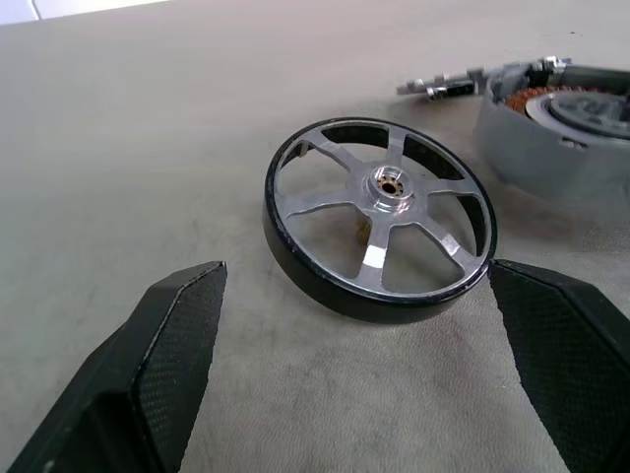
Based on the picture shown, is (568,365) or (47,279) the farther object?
(47,279)

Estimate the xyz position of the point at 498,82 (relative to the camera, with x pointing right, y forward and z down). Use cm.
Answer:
(7.8, 16.3, -6.8)

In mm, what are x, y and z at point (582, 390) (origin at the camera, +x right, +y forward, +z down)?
(45, 65, 25)

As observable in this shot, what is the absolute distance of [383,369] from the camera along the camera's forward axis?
0.10 meters

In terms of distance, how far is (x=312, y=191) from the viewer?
15.5cm

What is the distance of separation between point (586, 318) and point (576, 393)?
13 mm

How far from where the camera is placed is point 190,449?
8.3 cm

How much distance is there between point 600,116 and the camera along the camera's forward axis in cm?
12.9

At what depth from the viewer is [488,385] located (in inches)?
3.76

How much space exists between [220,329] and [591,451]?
85 mm

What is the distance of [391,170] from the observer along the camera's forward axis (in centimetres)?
11.6

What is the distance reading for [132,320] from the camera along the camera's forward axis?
0.219 ft

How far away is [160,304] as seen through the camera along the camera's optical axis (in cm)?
7.1

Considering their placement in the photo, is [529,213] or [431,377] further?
[529,213]

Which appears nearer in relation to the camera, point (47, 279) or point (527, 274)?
point (527, 274)

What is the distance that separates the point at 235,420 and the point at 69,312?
0.06 m

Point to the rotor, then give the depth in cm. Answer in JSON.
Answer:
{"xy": [381, 216], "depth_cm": 10.9}
